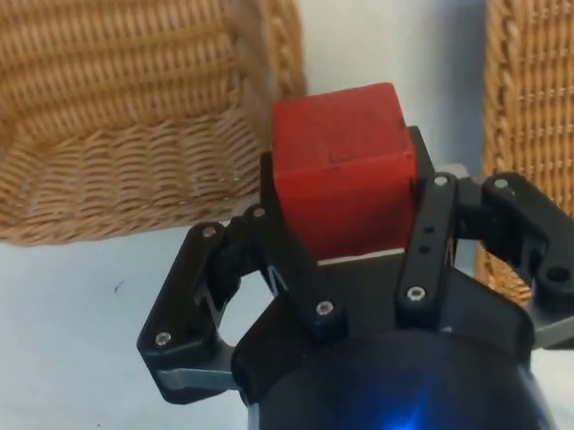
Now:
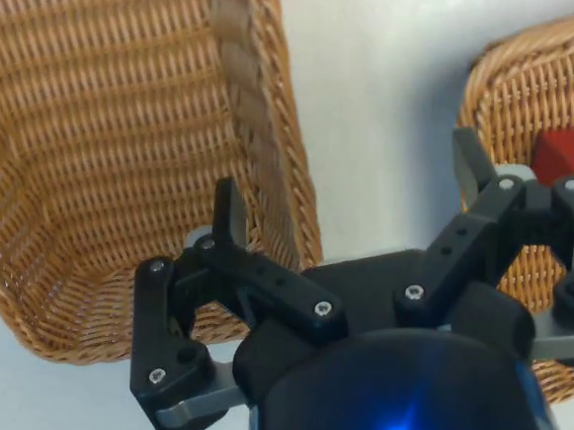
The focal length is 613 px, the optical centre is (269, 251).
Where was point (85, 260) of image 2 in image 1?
[30, 124]
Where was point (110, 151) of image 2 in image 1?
out of view
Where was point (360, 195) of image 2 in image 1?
[362, 55]
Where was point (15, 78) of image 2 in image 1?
out of view
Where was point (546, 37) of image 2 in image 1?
out of view
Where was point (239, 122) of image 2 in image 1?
out of view
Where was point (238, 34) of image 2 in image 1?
out of view
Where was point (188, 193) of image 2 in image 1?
[150, 40]
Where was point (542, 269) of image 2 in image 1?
out of view
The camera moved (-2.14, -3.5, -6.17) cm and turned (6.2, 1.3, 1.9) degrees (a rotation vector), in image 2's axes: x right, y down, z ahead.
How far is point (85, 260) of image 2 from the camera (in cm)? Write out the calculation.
Same point in image 1: (30, 124)
Lens distortion: small
With the camera's turn undone = (30, 124) rotated by (-6.2, -1.3, -1.9) degrees = (15, 199)
Parallax in x = 15 - 85 = -70 px
Pixels from centre = 15 - 269 = -254 px
Depth = (focal length * move right - pixels from centre * move ahead) / parallax = (613 * (-2.14) - (-254) * (-6.17)) / (-70) = (-1311.82 - 1567.18) / (-70) = -2879 / (-70) = 41.1 cm
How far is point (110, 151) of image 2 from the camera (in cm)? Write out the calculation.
Same point in image 1: out of view, so can't triangulate
Depth ≈ 37.2 cm
